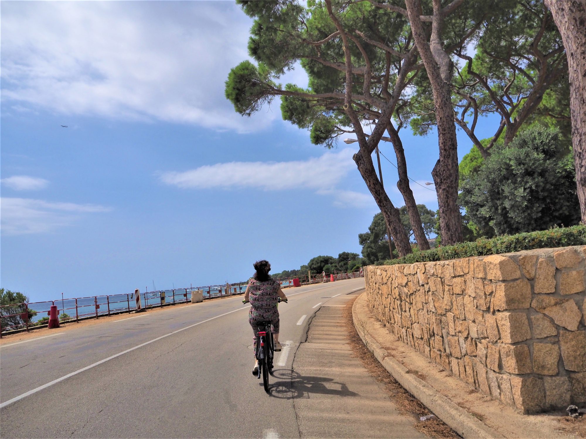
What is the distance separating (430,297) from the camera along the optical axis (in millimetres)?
6445

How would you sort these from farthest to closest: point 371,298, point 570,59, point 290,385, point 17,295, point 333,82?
point 17,295 → point 333,82 → point 371,298 → point 570,59 → point 290,385

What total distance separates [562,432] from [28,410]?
19.8 feet

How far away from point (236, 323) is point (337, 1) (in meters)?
12.2

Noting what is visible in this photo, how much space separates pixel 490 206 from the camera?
36.5 ft

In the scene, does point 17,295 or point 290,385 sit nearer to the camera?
point 290,385

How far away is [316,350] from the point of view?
9.12m

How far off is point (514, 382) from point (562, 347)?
1.88ft

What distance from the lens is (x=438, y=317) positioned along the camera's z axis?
618 centimetres

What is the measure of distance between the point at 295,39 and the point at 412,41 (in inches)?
213

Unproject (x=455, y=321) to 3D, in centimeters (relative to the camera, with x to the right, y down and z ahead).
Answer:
(211, 132, 554)

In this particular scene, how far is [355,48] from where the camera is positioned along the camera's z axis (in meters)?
18.6

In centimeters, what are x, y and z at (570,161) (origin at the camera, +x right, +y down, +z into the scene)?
(647, -135, 993)

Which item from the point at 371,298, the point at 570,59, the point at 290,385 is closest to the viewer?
the point at 290,385

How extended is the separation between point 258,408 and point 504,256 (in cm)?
332

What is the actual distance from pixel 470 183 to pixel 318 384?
8.66 m

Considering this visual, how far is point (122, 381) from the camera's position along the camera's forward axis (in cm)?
678

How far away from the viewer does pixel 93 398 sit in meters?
5.86

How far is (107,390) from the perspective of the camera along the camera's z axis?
20.5ft

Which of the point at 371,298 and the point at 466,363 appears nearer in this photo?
the point at 466,363

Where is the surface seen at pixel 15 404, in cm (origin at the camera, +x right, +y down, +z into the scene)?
(-373, 249, 574)

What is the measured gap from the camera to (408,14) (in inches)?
481

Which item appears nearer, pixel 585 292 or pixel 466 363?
pixel 585 292
